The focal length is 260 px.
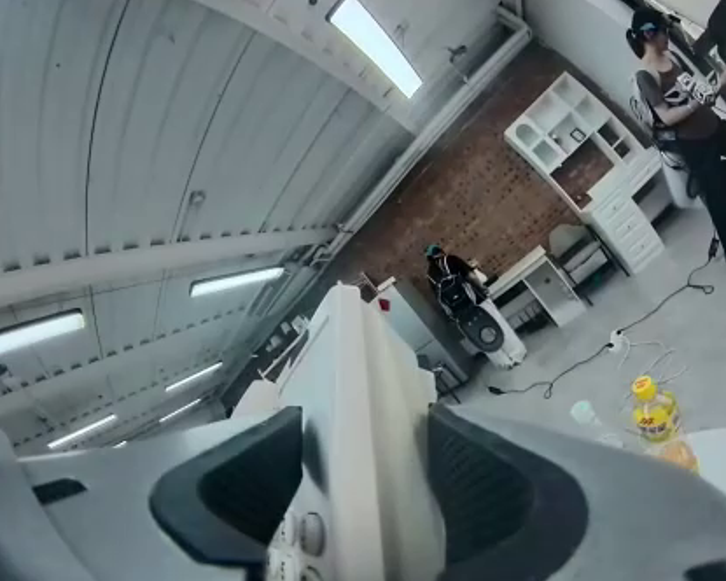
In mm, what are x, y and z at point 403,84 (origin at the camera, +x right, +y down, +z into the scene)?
(333, -1681, 1775)

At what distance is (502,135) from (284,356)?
15.331 feet

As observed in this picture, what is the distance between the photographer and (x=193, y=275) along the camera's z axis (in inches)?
105.13

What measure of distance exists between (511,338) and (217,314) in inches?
159.86

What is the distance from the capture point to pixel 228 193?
210.1 cm

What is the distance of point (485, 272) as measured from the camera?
10.135ft

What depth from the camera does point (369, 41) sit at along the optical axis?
1245 millimetres

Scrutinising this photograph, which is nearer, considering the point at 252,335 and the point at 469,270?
the point at 469,270

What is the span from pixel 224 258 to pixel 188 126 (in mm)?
1709

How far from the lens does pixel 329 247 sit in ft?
12.407

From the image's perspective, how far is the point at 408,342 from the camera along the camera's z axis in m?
3.198

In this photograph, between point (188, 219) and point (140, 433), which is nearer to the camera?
point (188, 219)

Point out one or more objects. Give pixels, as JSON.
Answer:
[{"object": "yellow-capped bottle", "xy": [649, 406]}]

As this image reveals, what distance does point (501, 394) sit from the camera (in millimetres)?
2164

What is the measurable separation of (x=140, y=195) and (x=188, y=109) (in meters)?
0.722

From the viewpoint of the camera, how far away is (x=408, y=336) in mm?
3181

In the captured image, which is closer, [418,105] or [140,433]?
[418,105]

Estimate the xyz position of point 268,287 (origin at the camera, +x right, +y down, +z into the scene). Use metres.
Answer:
(-1.468, -0.034, 3.920)
